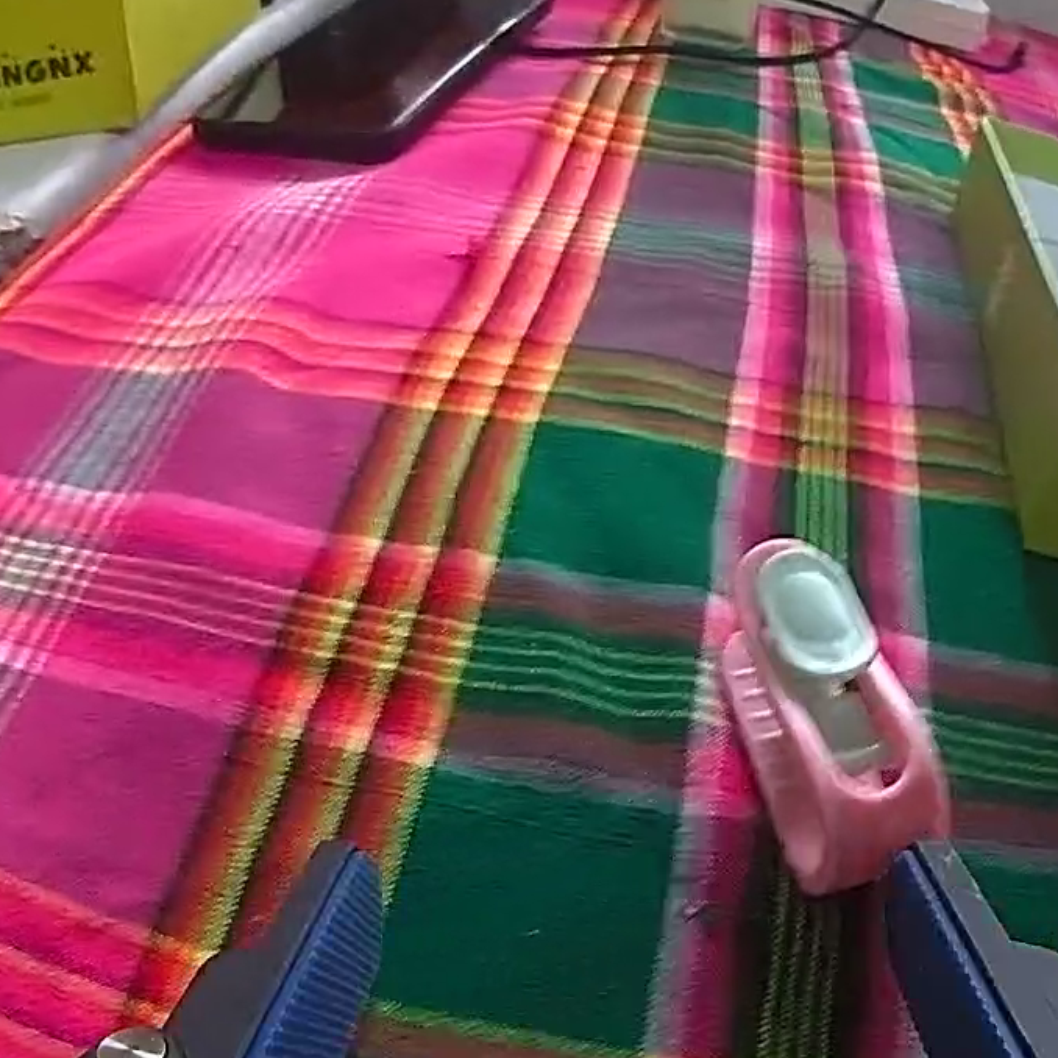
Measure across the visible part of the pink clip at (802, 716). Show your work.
Real size ~ 2.3 cm
Endpoints: (742, 740), (897, 680)
Size in the image = sqrt((897 - 742)**2 + (740 - 680)**2) = 166 px
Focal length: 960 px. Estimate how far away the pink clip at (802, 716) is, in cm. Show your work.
Depth = focal length * real size / size in the image = 960 * 2.3 / 166 = 13.3 cm
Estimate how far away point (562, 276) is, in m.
0.219
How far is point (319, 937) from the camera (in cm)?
9.3
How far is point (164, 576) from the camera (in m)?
0.151
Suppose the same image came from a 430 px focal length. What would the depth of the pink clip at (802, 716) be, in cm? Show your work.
Depth = focal length * real size / size in the image = 430 * 2.3 / 166 = 6.0 cm
